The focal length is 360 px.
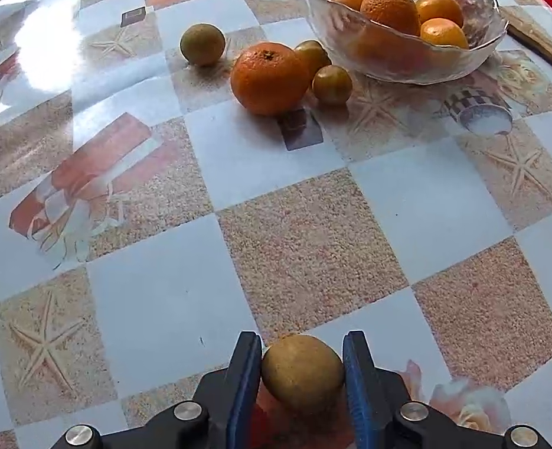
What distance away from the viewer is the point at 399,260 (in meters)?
0.151

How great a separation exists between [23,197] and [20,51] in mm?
171

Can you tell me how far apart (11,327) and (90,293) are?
0.051 m

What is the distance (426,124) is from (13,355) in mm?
246

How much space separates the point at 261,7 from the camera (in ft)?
0.759

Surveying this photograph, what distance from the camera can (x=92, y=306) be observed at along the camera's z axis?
145mm

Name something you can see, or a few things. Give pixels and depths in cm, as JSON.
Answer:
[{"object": "tablecloth", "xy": [157, 294], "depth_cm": 14.7}, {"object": "brownish-green fruit", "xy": [303, 374], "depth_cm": 10.5}]

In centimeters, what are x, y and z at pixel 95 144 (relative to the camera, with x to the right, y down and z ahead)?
(-10.1, -4.5, 18.2)

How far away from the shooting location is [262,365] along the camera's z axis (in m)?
0.114

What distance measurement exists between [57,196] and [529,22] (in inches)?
15.70

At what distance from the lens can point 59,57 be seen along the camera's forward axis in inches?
8.72

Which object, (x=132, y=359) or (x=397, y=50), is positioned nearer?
(x=132, y=359)

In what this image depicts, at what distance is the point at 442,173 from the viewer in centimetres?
17.0

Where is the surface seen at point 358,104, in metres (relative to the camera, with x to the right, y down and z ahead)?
(0.044, -0.066, 0.189)

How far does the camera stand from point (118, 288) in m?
0.148

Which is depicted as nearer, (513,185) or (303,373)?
(303,373)

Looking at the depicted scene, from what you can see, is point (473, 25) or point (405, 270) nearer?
point (405, 270)

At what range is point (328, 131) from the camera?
7.12 inches
